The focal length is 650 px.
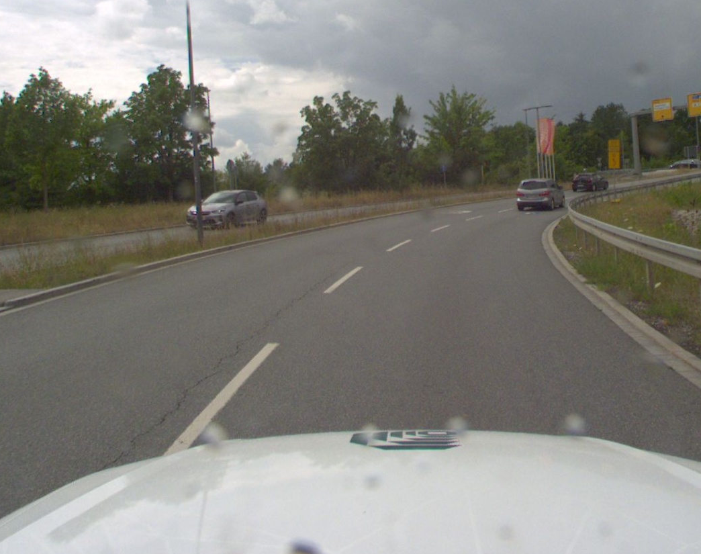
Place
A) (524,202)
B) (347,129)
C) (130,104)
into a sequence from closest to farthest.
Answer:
(524,202)
(130,104)
(347,129)

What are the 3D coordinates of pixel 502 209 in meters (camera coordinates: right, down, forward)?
(8.04, -3.47, 33.26)

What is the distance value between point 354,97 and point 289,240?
36.1 meters

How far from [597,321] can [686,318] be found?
3.05 feet

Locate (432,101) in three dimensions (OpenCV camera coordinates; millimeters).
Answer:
(8501, -17525, 63607)

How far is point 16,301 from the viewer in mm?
8811

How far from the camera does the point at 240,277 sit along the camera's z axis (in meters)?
11.3

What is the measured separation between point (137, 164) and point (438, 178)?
2707cm

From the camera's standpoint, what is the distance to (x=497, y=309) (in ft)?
26.5

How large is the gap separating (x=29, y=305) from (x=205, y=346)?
3682mm

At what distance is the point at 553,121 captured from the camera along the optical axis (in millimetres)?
75660

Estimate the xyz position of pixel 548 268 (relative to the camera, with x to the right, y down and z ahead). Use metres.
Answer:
(3.68, -0.17, 11.83)

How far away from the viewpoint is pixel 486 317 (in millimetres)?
7619

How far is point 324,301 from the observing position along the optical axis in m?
8.71

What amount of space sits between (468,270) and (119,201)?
38.6 meters

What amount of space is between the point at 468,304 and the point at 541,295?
1.19m

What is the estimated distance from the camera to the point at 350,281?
10546 millimetres

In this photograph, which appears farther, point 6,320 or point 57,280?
point 57,280

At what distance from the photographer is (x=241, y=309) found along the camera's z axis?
8.48m

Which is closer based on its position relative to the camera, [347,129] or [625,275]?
[625,275]

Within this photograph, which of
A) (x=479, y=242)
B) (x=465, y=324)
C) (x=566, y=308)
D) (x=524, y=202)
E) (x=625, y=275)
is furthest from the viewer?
(x=524, y=202)

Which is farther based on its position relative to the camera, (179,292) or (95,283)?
(95,283)

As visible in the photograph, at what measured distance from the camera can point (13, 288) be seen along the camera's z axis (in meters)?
10.5
